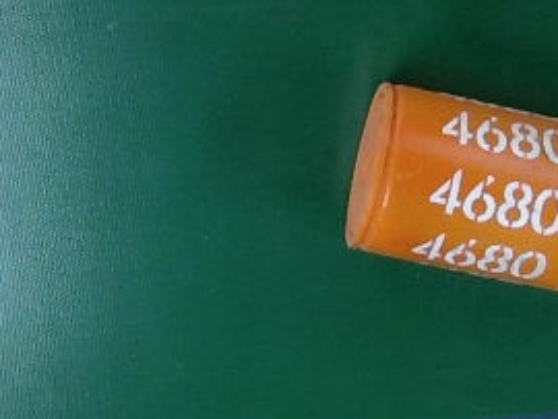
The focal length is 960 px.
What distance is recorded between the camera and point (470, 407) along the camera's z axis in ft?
0.99

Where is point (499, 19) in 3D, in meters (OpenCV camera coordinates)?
(0.061, -0.053, 0.267)

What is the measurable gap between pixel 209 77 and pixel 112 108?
0.095 ft

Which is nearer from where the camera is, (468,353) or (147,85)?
(147,85)

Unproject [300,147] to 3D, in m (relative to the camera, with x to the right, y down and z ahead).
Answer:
(0.006, -0.018, 0.277)

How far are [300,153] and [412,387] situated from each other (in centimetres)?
8.3

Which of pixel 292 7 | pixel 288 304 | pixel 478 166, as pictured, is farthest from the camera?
pixel 288 304

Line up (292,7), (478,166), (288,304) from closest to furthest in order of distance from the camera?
(478,166)
(292,7)
(288,304)

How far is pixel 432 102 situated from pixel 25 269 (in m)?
0.13

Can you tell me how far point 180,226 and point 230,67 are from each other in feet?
0.16

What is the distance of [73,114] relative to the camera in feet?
0.90

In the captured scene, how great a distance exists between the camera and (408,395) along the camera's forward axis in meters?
0.30

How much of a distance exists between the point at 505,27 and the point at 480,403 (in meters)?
0.12

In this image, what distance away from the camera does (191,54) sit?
0.27 metres

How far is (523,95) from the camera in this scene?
27.3cm

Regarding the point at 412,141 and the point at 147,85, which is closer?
the point at 412,141

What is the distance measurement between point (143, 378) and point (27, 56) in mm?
102

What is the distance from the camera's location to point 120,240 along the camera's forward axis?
28.4 cm

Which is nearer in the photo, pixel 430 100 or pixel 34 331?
pixel 430 100

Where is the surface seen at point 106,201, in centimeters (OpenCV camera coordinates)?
(-5.0, -0.2, 28.1)

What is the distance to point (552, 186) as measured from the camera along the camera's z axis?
0.24m

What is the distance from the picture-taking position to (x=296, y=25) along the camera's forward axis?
26.8 cm

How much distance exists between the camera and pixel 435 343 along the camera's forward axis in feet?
0.96
